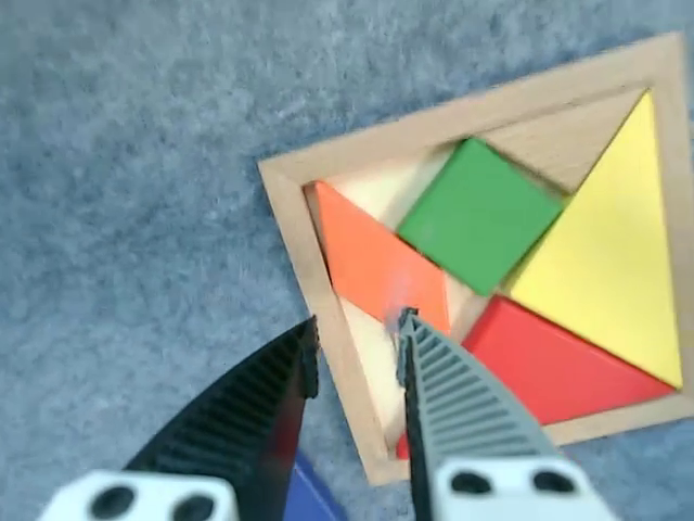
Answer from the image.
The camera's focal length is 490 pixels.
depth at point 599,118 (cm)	13.5
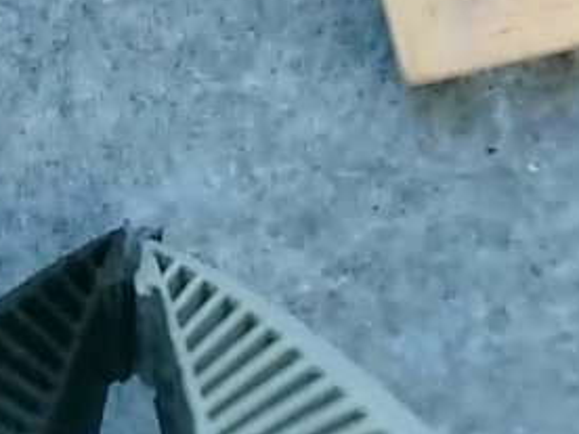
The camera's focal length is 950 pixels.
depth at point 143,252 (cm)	12.3
